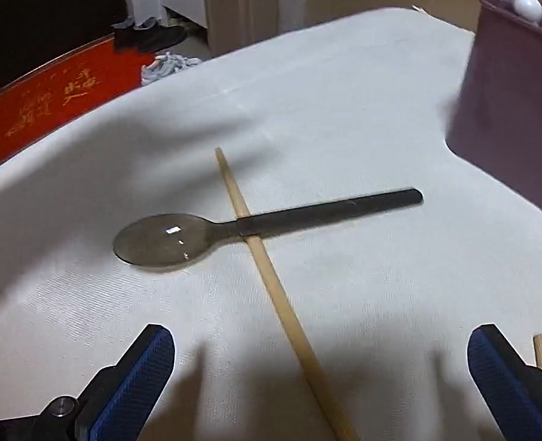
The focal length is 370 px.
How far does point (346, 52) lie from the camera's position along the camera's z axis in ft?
1.02

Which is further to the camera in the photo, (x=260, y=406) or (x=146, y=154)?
(x=146, y=154)

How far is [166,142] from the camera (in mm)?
243

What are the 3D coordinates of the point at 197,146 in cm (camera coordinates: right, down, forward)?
(-4.9, -4.8, 23.8)

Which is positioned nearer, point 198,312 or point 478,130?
point 198,312

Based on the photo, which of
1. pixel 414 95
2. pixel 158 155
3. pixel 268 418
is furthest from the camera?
pixel 414 95

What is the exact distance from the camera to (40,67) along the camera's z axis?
1491 millimetres

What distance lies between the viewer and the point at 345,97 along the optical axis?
10.41 inches

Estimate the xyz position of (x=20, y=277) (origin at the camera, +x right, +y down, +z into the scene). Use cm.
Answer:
(-15.0, 3.3, 18.0)

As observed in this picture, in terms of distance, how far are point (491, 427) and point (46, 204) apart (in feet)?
0.92

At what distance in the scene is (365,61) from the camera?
11.81 inches

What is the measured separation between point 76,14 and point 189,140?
5.912ft

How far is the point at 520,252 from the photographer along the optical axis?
0.17 metres

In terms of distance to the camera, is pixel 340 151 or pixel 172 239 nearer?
pixel 172 239

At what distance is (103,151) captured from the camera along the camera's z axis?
0.796 ft

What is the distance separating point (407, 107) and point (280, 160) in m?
0.11

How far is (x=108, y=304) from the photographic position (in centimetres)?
16.8

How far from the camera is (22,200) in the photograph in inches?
8.64

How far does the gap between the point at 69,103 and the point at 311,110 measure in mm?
1336

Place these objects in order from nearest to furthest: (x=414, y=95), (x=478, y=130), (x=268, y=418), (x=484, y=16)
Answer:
1. (x=268, y=418)
2. (x=484, y=16)
3. (x=478, y=130)
4. (x=414, y=95)

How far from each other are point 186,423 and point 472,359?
11.1 centimetres

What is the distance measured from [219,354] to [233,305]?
24 millimetres

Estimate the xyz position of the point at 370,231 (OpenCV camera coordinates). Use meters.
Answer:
(0.052, 0.006, 0.187)
